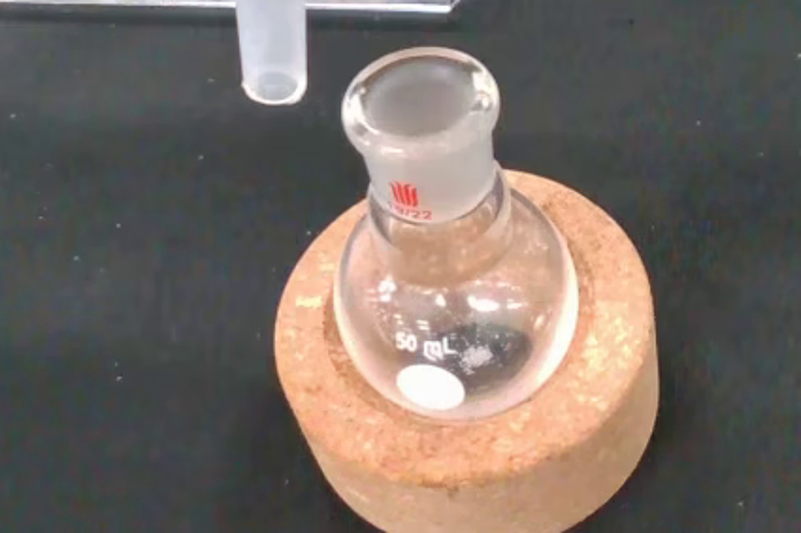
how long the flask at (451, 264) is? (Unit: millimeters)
70 mm
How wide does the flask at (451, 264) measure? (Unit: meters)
0.042 m
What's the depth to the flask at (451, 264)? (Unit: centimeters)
20.9 cm
